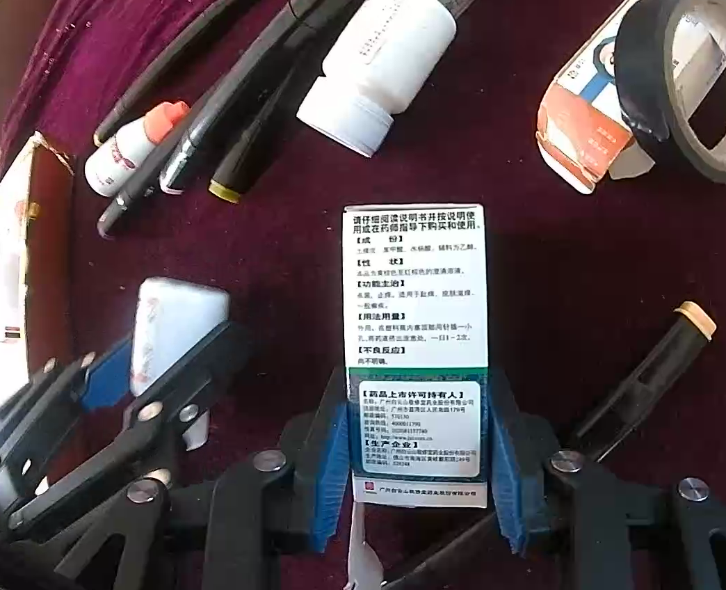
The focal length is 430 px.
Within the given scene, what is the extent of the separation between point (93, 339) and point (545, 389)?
0.243 m

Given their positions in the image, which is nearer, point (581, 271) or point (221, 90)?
point (581, 271)

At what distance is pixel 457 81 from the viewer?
0.136m

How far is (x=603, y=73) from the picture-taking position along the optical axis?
0.313 ft

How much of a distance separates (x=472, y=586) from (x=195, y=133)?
207mm

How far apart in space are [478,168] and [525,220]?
23 mm

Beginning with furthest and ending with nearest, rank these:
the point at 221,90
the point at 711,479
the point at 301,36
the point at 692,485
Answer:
the point at 221,90, the point at 301,36, the point at 711,479, the point at 692,485

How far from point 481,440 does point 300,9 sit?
0.478ft

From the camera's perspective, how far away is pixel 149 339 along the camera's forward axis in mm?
142

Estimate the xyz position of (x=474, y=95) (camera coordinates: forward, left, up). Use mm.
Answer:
(133, -37, 69)

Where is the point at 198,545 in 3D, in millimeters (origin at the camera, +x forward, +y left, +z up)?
(67, 33, -47)

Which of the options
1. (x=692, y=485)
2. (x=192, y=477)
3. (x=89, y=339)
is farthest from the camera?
(x=89, y=339)

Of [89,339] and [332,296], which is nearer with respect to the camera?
[332,296]

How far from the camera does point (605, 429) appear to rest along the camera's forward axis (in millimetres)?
106

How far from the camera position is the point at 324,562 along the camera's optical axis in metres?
0.146

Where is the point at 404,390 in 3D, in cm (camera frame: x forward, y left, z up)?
(10.0, -1.0, -2.3)

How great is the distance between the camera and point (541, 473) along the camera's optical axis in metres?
0.071

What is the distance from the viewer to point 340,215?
153mm

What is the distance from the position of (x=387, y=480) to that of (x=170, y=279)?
14.4 centimetres

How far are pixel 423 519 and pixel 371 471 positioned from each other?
0.146ft

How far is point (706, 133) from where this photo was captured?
95 millimetres

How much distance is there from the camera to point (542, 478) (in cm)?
7.0

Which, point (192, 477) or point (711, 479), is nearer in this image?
point (711, 479)
